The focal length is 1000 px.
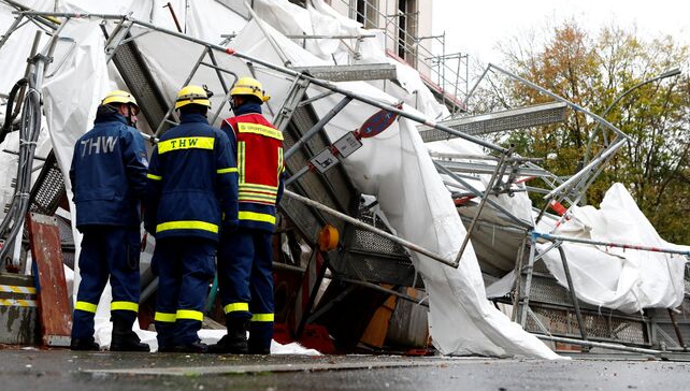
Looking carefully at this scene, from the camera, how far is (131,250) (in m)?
6.74

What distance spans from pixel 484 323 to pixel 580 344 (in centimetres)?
392

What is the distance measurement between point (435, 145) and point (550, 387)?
8678mm

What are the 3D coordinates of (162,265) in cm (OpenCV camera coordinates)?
(-122, 47, 671)

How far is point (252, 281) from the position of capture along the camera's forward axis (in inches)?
285

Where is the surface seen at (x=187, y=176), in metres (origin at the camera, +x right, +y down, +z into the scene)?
(-1.05, -0.13, 6.66)

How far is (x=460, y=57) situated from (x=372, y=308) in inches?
383

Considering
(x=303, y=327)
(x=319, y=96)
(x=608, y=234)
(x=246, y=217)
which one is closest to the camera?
(x=246, y=217)

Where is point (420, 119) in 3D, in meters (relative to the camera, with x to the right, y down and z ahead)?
(0.66, -0.66, 8.71)

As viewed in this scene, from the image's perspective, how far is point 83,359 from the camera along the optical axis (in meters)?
5.06

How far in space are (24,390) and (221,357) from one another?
9.73ft

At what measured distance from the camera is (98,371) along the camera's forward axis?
3.92m

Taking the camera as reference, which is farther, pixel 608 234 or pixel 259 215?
pixel 608 234

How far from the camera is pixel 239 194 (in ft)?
23.2

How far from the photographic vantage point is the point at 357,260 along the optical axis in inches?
437

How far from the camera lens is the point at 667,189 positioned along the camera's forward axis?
31989 mm

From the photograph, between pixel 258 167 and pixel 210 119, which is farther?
pixel 210 119

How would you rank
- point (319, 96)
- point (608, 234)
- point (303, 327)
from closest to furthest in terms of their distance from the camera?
point (319, 96), point (303, 327), point (608, 234)

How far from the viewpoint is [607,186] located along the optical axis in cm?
3048

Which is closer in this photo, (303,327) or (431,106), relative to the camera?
(303,327)

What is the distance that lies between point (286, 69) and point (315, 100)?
0.62 meters

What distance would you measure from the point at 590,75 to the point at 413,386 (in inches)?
1165

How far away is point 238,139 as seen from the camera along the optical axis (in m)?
7.21
